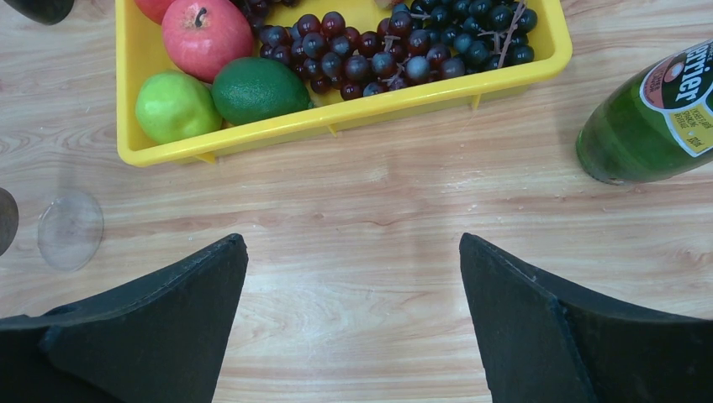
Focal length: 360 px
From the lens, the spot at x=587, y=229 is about 28.5 centimetres away.
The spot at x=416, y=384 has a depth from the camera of 29.2 centimetres.
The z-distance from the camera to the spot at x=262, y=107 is 29.5 centimetres.
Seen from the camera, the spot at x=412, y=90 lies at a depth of 26.6 centimetres.
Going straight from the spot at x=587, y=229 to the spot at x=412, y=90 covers 17.8 centimetres.
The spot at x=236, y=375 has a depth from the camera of 32.3 centimetres.
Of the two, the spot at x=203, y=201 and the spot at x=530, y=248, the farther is the spot at x=203, y=201.
